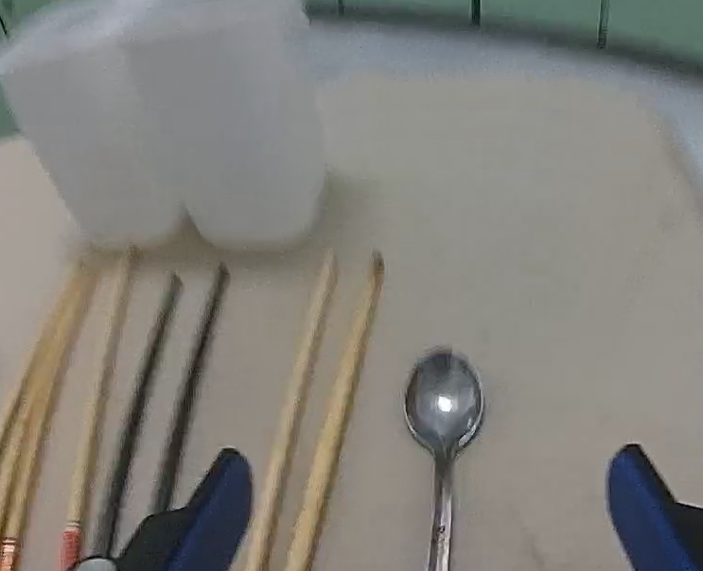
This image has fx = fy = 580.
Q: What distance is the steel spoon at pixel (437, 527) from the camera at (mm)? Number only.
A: 176
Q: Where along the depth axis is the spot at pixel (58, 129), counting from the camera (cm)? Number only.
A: 25
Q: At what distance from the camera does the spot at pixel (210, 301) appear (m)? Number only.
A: 0.26
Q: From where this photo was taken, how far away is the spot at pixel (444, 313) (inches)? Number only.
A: 9
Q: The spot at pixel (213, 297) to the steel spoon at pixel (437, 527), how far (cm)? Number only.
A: 15
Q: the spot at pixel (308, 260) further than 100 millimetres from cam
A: Yes
